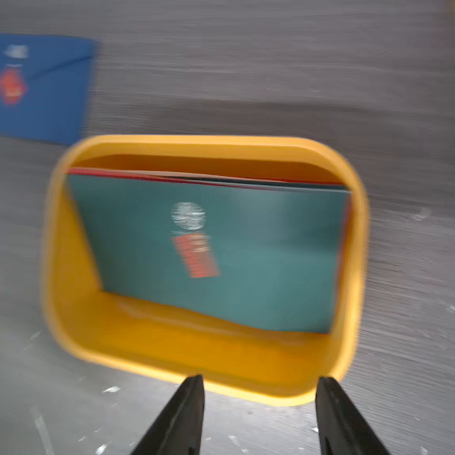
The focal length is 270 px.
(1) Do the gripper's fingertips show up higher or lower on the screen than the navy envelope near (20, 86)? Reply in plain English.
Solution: In the photo, the gripper's fingertips appear lower than the navy envelope near (20, 86).
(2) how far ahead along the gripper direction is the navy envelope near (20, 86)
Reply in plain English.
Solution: 294 mm or so.
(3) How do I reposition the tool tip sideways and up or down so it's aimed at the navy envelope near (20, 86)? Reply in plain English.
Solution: That's 298 mm left and 95 mm up.
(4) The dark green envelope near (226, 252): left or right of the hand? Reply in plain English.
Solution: Confirmed: left.
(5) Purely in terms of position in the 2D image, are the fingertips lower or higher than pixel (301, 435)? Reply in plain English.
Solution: The fingertips are higher in the 2D image.
